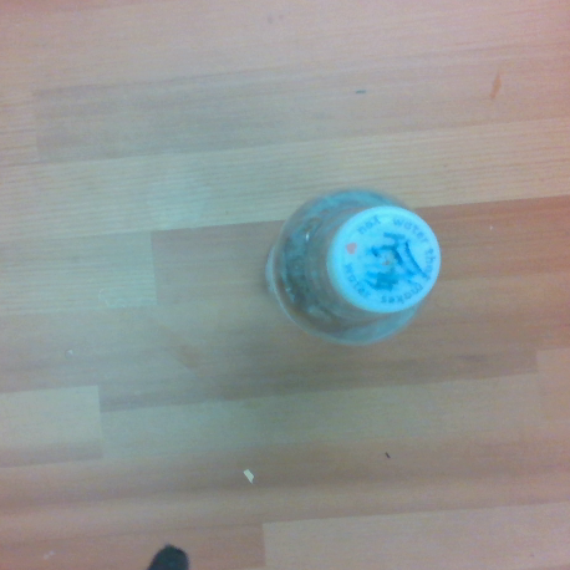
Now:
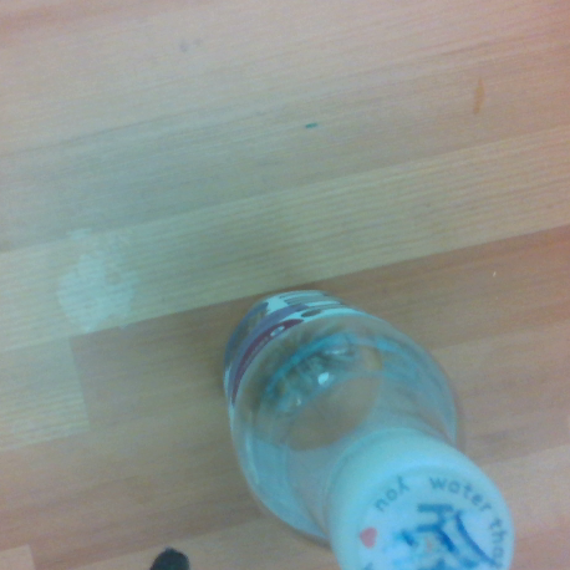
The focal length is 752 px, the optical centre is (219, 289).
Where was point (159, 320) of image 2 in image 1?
[221, 227]
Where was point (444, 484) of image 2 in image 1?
[402, 223]
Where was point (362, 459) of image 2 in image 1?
[355, 216]
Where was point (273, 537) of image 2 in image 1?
[286, 410]
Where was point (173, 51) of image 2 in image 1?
[261, 24]
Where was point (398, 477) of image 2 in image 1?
[375, 216]
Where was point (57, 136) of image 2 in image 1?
[165, 76]
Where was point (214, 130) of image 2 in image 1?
[285, 86]
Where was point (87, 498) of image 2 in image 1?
[146, 356]
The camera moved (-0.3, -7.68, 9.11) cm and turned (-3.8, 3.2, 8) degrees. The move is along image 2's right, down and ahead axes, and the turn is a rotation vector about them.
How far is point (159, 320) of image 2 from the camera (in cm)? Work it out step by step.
In image 1: (221, 227)
Lens distortion: small
Corrected for the turn = (221, 227) rotated by (3.8, -3.2, -8) degrees = (167, 180)
Parallax in y = 180 - 320 = -140 px
Pixels from centre = 180 - 289 = -109 px
Depth = (focal length * move down - pixels from centre * move ahead) / parallax = (752 * (-7.68) - (-109) * 9.11) / (-140) = (-5775.36 - (-992.99)) / (-140) = -4782.37 / (-140) = 34.2 cm
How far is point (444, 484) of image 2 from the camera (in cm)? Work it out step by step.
In image 1: (402, 223)
Lens distortion: small
Corrected for the turn = (402, 223) rotated by (3.8, -3.2, -8) degrees = (345, 152)
Parallax in y = 152 - 484 = -332 px
Pixels from centre = 152 - 289 = -137 px
Depth = (focal length * move down - pixels from centre * move ahead) / parallax = (752 * (-7.68) - (-137) * 9.11) / (-332) = (-5775.36 - (-1248.07)) / (-332) = -4527.29 / (-332) = 13.6 cm
